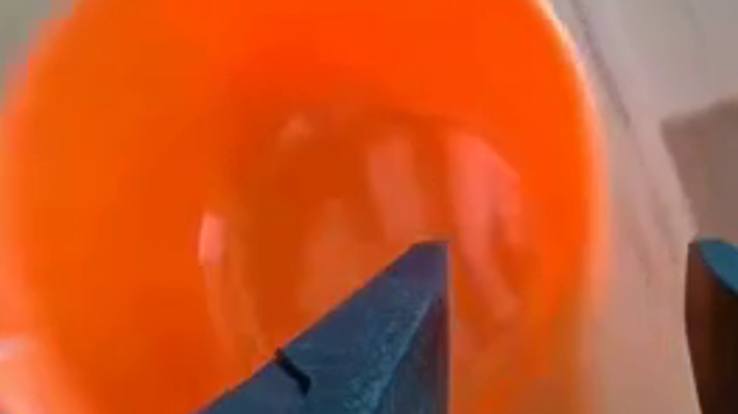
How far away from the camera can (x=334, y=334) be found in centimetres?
8.0

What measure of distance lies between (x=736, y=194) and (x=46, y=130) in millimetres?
110

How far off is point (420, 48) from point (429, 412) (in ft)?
0.254

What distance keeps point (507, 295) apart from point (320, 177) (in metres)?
0.041

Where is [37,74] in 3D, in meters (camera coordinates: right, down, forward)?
(-0.047, -0.020, 0.137)

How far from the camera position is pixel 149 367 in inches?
5.85

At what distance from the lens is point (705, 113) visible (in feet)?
0.513

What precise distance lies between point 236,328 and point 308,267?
0.016 meters

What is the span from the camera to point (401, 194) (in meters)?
0.165

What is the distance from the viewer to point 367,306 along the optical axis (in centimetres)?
8.6

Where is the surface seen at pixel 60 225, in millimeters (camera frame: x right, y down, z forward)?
(-45, 2, 141)

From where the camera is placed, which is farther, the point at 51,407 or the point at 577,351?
the point at 577,351

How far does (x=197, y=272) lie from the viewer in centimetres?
16.4

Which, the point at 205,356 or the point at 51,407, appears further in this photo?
the point at 205,356

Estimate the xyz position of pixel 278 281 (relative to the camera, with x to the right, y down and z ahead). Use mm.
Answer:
(-16, 13, 169)

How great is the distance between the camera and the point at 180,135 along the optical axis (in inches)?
6.19

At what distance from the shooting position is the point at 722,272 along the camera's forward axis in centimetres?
9.1

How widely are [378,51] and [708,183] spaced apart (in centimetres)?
6.1

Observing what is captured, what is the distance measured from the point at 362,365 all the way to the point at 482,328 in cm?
8.6

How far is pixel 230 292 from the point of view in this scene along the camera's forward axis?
167 millimetres
